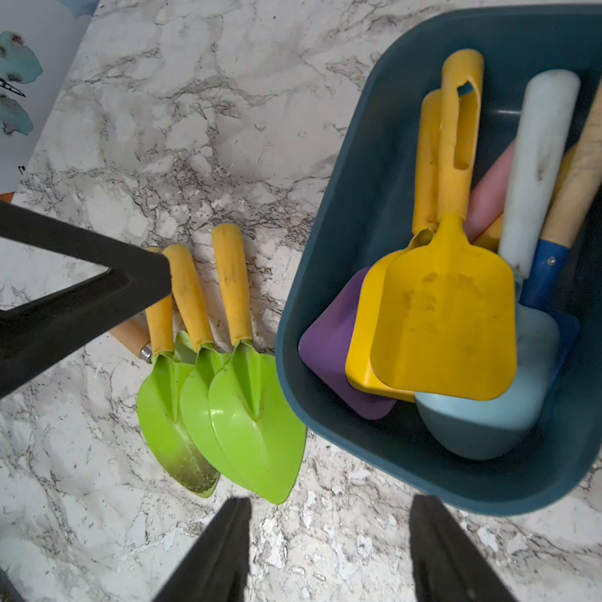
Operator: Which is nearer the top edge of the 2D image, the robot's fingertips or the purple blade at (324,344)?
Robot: the purple blade at (324,344)
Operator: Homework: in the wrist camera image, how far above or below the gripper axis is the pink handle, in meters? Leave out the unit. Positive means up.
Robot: +0.051
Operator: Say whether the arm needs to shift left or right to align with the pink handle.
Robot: right
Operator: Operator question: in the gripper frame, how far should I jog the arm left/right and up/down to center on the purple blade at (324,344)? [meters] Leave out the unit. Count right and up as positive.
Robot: (+0.001, -0.029)
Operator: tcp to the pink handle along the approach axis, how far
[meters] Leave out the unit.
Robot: 0.162
